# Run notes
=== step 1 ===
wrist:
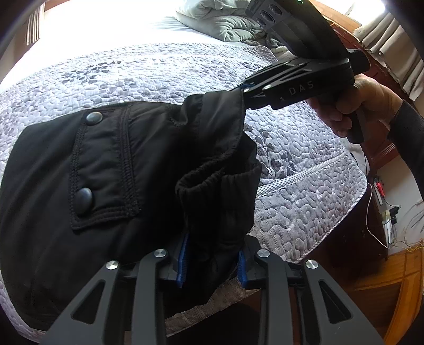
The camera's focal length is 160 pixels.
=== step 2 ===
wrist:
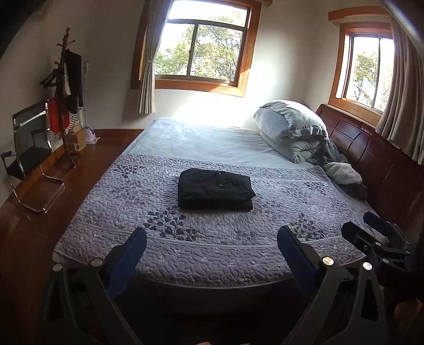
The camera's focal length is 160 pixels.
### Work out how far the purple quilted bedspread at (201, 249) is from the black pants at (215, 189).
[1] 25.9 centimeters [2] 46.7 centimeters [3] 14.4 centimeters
[1] 25.9 centimeters

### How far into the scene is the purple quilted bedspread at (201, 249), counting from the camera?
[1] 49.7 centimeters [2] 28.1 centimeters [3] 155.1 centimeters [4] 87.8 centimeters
[1] 49.7 centimeters

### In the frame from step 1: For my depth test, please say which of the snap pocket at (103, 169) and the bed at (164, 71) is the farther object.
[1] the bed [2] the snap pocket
[1] the bed

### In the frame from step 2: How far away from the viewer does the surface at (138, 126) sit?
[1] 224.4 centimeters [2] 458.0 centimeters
[1] 224.4 centimeters

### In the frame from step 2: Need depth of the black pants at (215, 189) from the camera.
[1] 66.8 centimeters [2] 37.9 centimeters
[1] 66.8 centimeters

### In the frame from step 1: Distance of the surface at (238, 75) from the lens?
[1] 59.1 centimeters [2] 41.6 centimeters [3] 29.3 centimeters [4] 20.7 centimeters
[2] 41.6 centimeters

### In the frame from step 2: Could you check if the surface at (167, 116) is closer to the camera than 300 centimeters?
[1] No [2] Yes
[2] Yes

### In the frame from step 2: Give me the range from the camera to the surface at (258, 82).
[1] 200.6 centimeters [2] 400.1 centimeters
[1] 200.6 centimeters

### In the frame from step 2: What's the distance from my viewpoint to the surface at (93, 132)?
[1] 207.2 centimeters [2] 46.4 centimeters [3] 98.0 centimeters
[1] 207.2 centimeters

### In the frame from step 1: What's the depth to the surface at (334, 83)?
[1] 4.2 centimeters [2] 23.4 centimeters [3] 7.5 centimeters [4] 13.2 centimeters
[3] 7.5 centimeters

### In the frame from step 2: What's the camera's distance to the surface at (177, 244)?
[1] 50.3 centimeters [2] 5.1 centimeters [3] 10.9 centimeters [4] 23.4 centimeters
[1] 50.3 centimeters

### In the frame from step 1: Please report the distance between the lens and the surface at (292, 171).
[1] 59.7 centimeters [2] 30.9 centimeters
[2] 30.9 centimeters

